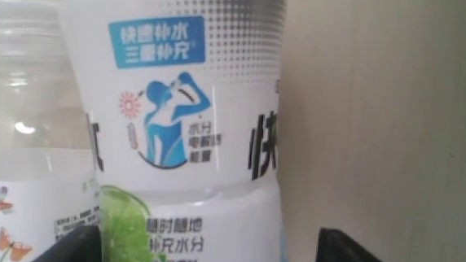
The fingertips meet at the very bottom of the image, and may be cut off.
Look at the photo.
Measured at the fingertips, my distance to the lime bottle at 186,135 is 43 mm.
